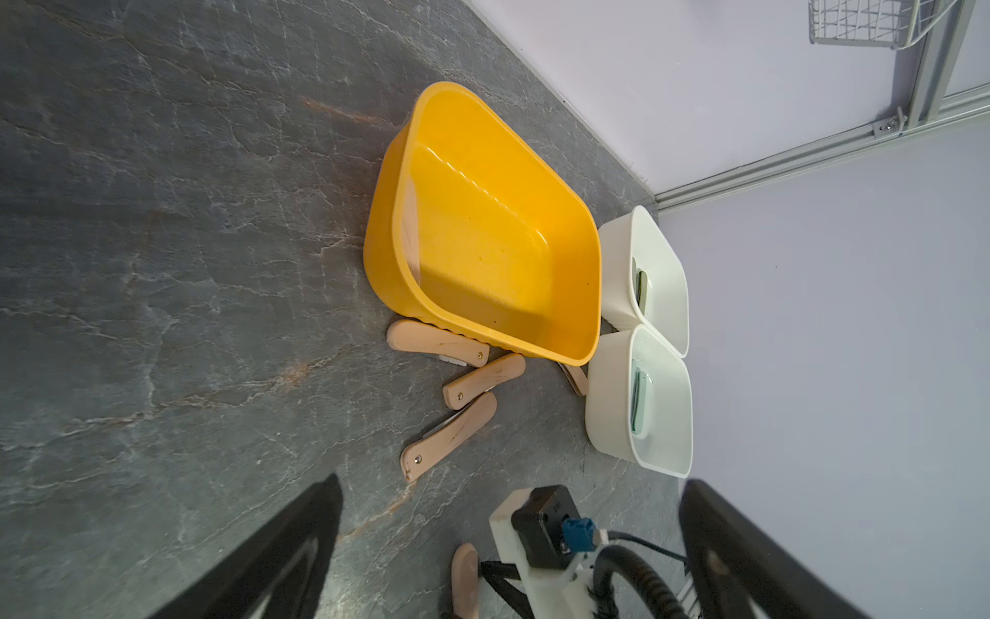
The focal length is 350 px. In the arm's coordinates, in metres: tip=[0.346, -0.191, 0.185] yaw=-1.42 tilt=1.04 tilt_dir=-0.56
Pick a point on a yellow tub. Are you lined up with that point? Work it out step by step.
Yellow tub: at (482, 250)
Going straight down, the gripper lands at: (285, 447)
Gap right in the image ≈ 0.151 m
Gap up in the image ≈ 0.158 m
Image right, in the arm's axes = (cos(yaw), sin(yaw)) = (cos(-1.42), sin(-1.42)) = (0.150, -0.989)
Image up, in the arm's axes = (-sin(yaw), cos(yaw)) = (0.989, 0.150)
Move = gap right * image right + gap up * image up = 0.151 * (0.150, -0.989) + 0.158 * (0.989, 0.150) = (0.179, -0.126) m
Target = tip + move = (0.346, -0.191) + (0.179, -0.126) = (0.525, -0.317) m
Length of the move = sqrt(0.179^2 + (-0.126)^2) = 0.219 m
Lined up (within 0.02 m)? 0.219 >= 0.02, so no
